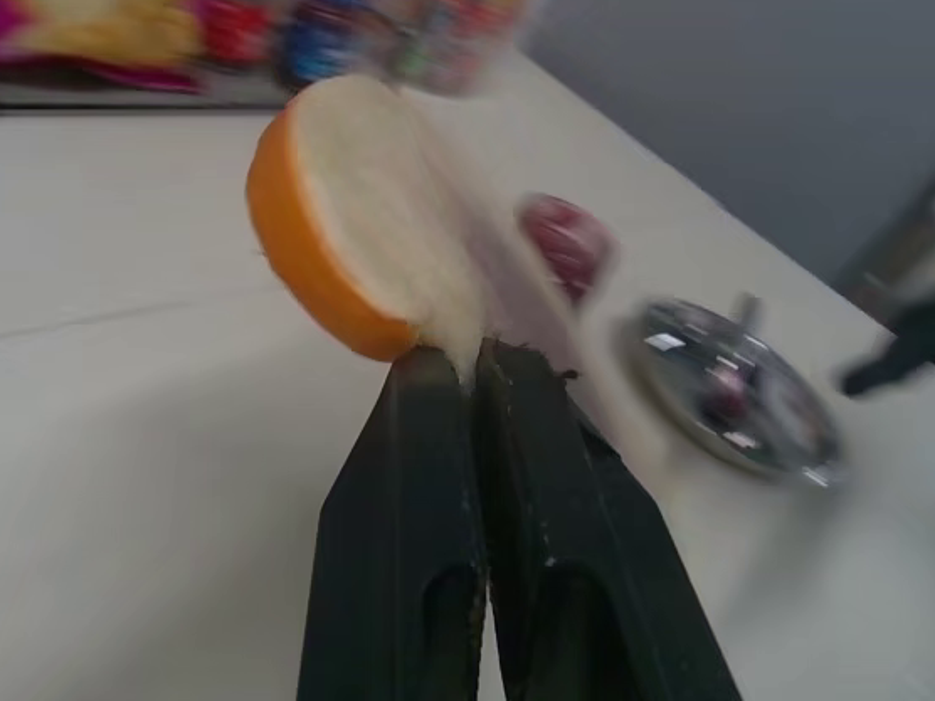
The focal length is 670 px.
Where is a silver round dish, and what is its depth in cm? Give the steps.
Location: (734, 400)
Edge pixels: (670, 298), (785, 478)
Span in pixels = sqrt((785 - 670)^2 + (478 - 298)^2) = 214 px
True span ≈ 13.4 cm
Depth = focal length * true span / span in pixels = 670 * 13.4 / 214 = 42.0 cm
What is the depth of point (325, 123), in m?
0.11
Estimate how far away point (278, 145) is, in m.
0.11
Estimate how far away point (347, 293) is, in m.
0.09
